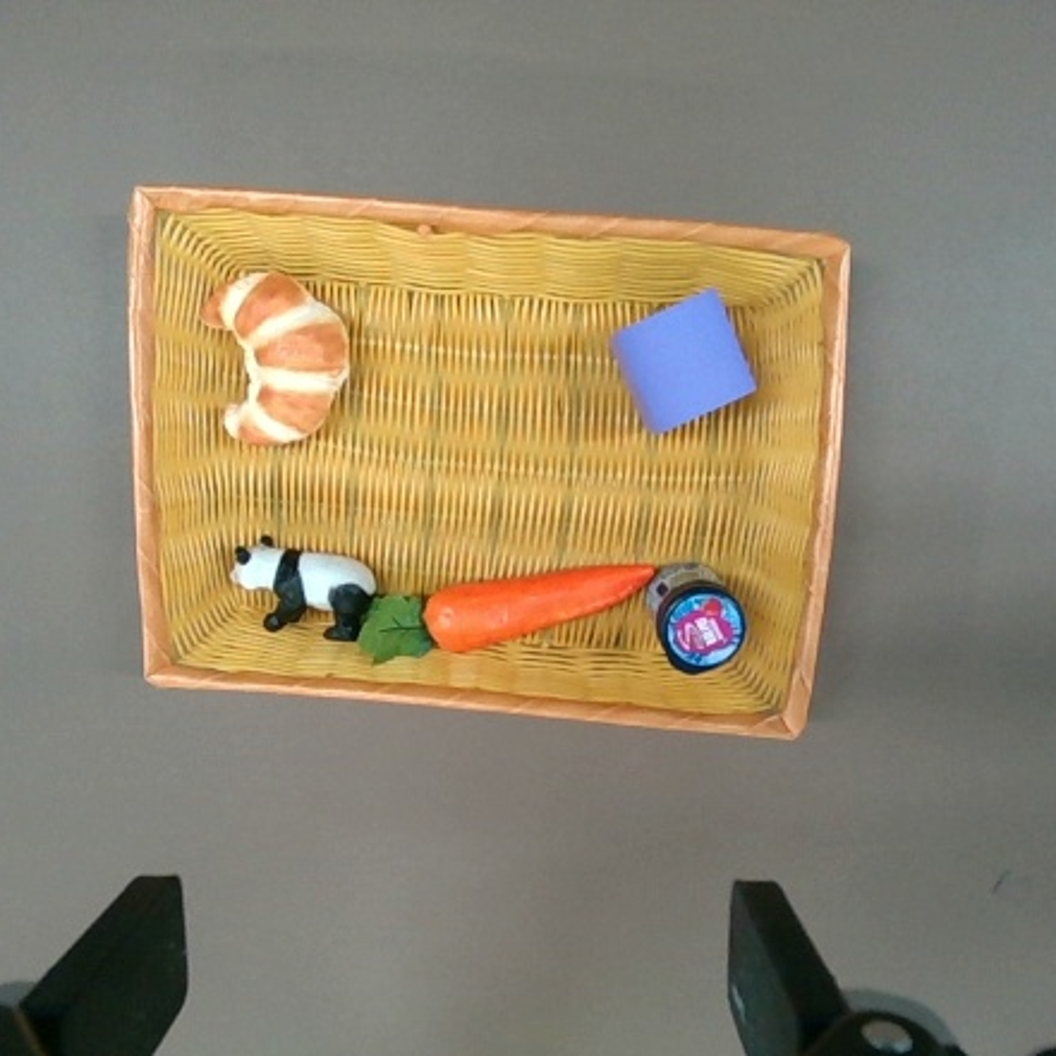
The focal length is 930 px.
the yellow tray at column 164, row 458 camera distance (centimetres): 55
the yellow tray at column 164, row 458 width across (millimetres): 278
